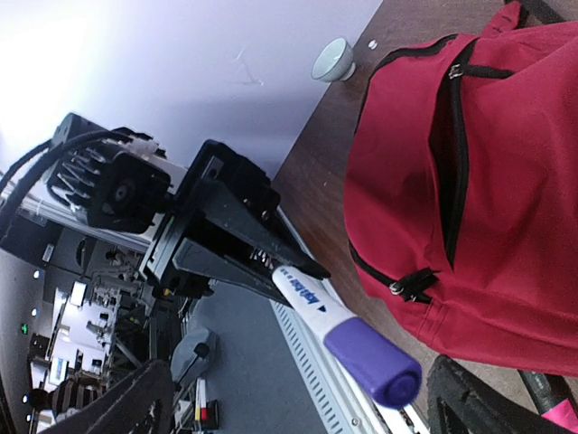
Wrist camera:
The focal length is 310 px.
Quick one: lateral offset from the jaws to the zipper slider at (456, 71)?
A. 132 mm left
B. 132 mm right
B. 132 mm right
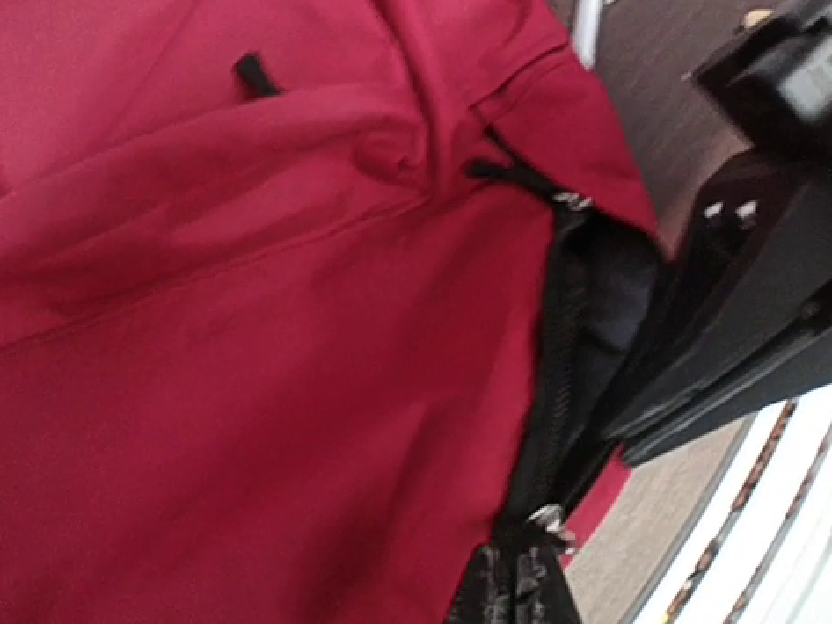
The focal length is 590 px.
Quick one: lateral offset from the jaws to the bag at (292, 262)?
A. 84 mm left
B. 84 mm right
A. 84 mm left
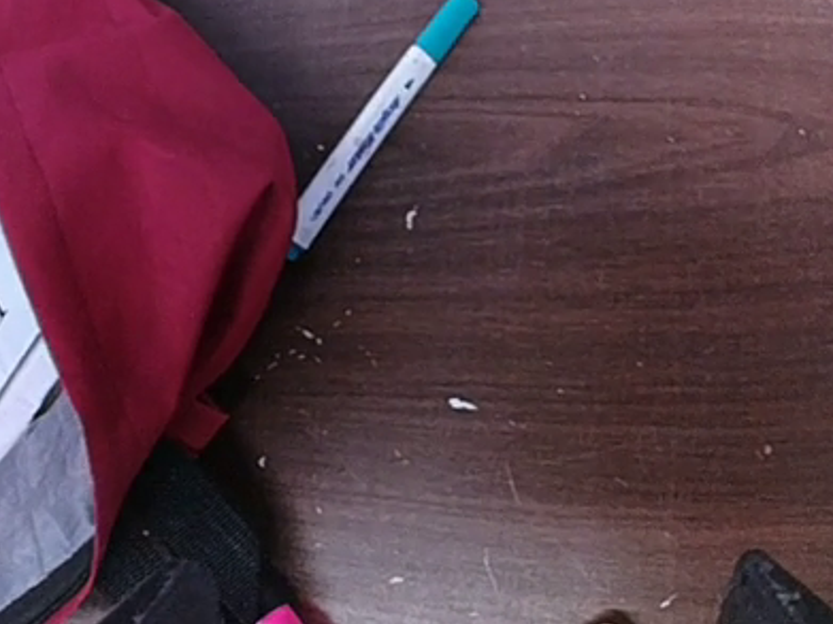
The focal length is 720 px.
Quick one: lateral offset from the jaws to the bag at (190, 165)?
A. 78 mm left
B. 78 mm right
A. 78 mm left
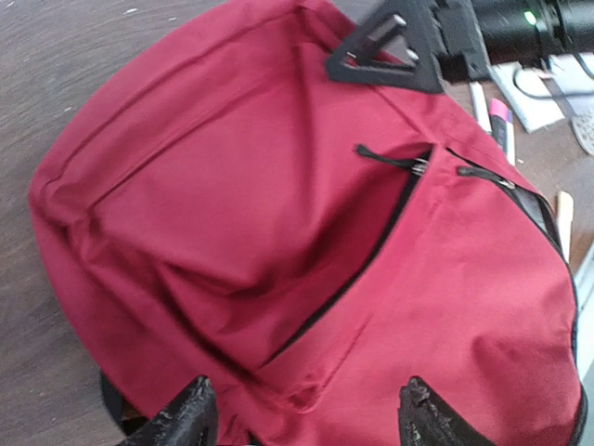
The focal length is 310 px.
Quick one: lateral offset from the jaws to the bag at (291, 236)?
10 mm left.
